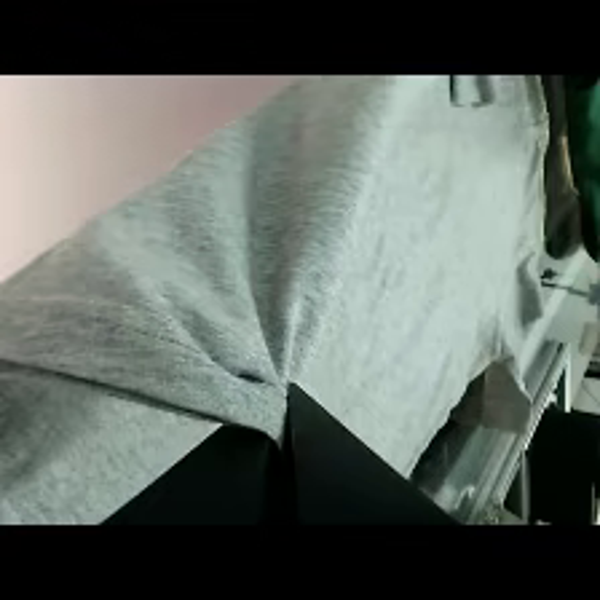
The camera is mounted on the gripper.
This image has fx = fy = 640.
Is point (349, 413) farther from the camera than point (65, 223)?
yep

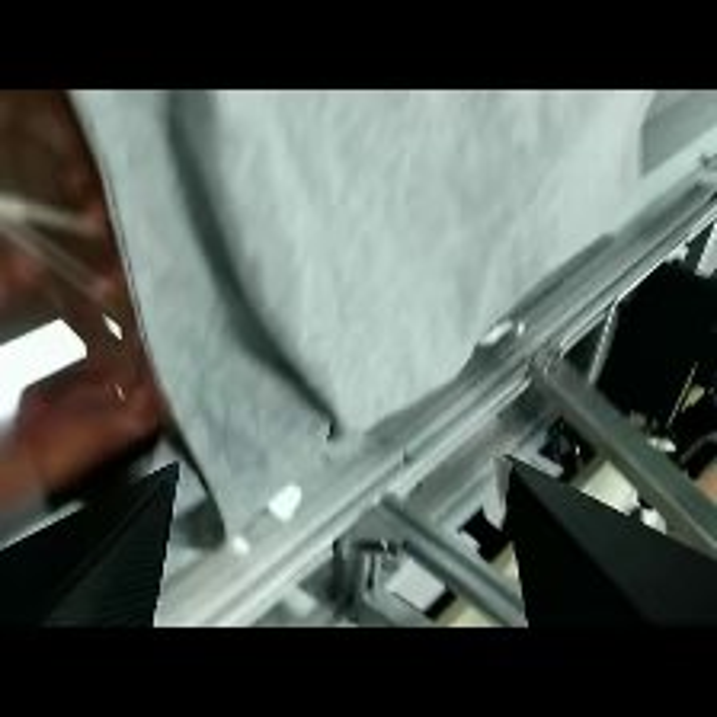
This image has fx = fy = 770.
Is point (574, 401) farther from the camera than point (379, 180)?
yep

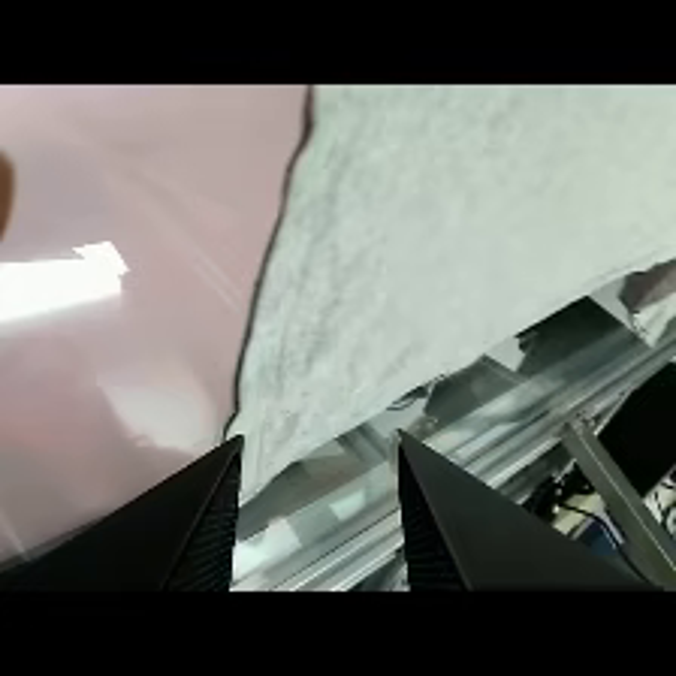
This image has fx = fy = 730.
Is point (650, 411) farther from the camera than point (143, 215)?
yep

